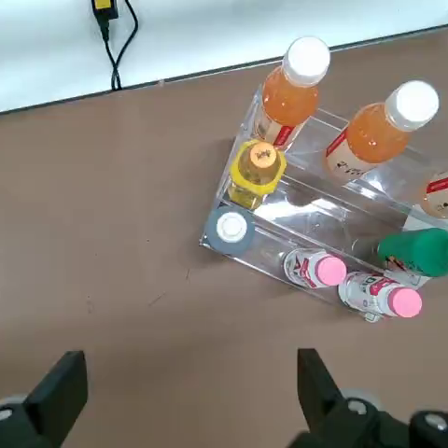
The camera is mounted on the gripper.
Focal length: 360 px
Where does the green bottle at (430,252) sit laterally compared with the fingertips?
right 11.1 inches

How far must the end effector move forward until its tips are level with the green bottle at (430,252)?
around 11.9 inches

